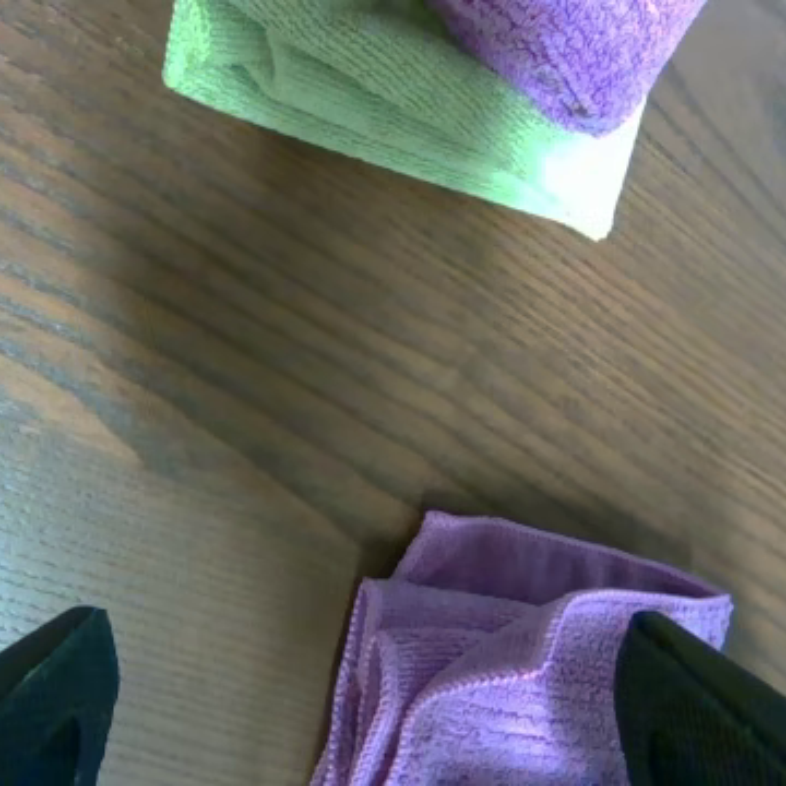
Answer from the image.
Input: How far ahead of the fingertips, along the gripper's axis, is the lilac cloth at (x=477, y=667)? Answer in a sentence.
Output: Along the gripper's pointing direction, the lilac cloth at (x=477, y=667) lies ahead of the fingertips by 8.0 cm.
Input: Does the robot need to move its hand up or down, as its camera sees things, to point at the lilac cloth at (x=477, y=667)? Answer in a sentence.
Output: In the camera picture, the jaws need to travel toward the lilac cloth at (x=477, y=667) by going down.
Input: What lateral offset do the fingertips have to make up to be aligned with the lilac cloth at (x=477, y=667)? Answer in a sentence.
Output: The lateral move that lines the hand up with the lilac cloth at (x=477, y=667) is 3.5 cm right.
